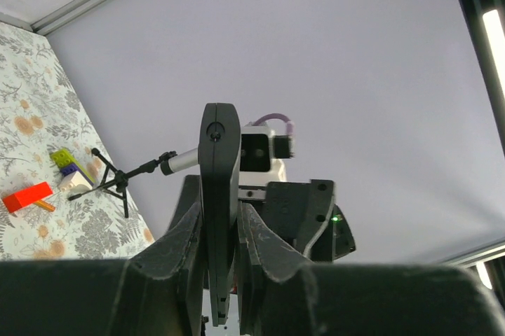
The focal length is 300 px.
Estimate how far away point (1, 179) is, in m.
0.468
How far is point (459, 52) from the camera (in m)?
0.729
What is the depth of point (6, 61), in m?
0.592
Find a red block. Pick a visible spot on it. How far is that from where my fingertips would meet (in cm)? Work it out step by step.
Where the fingertips would meet: pixel (224, 209), depth ≈ 14.9 cm
Red block: pixel (29, 195), depth ≈ 47.8 cm
Forward = object depth - fingertip depth = 47.8 - 14.9 = 32.9 cm
Right of the fingertips ≈ -31.6 cm
Down from the fingertips ≈ 2.0 cm
Straight-line distance = sqrt(forward^2 + right^2 + down^2) = sqrt(32.9^2 + (-31.6)^2 + 2.0^2) = 45.7 cm
